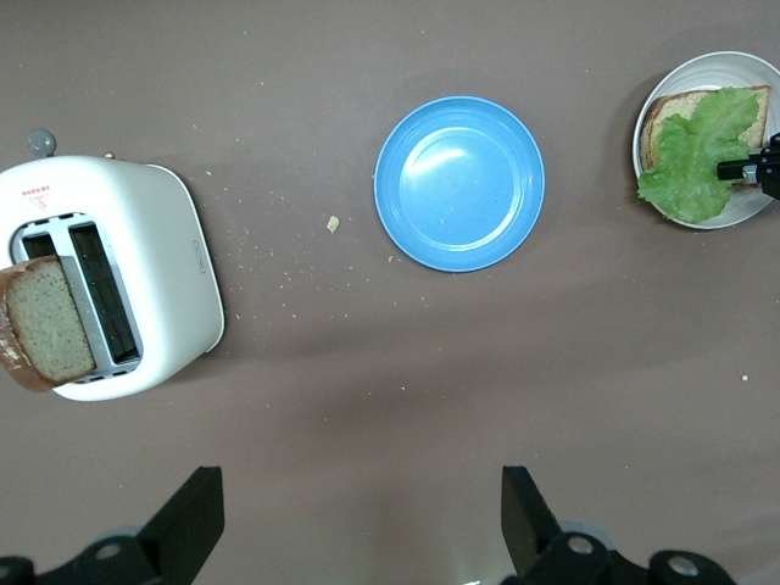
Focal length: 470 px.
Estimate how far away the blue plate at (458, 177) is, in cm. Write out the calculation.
Real size ≈ 19.9 cm
Edges: (459, 96), (459, 271)
Size in the image = 271 - 96 = 175 px
Distance = focal length * real size / size in the image = 470 * 19.9 / 175 = 53.4 cm
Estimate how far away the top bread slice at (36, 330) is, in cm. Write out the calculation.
Real size ≈ 10.1 cm
Edges: (15, 264), (55, 385)
Size in the image = sqrt((55 - 15)^2 + (385 - 264)^2) = 127 px
Distance = focal length * real size / size in the image = 470 * 10.1 / 127 = 37.4 cm
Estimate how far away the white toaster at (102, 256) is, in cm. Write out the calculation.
Real size ≈ 21.3 cm
Edges: (74, 156), (141, 390)
Size in the image = sqrt((141 - 74)^2 + (390 - 156)^2) = 243 px
Distance = focal length * real size / size in the image = 470 * 21.3 / 243 = 41.2 cm
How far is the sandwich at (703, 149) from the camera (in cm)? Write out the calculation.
Real size ≈ 14.7 cm
Edges: (702, 221), (705, 91)
Size in the image = sqrt((705 - 702)^2 + (221 - 91)^2) = 130 px
Distance = focal length * real size / size in the image = 470 * 14.7 / 130 = 53.1 cm
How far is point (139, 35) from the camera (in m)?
0.529
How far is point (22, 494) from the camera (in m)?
0.622
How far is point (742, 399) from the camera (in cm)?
62.6
